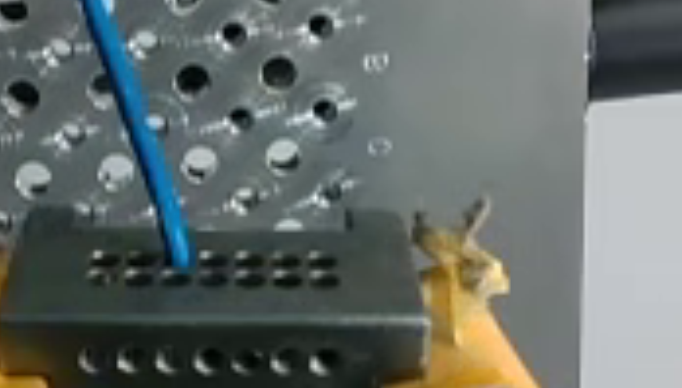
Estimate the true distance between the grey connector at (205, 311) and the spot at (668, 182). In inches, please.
Just about 11.4 inches.
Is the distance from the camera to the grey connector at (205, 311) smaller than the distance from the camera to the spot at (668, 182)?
Yes
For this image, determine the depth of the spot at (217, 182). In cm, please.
Roughly 30.2 centimetres.
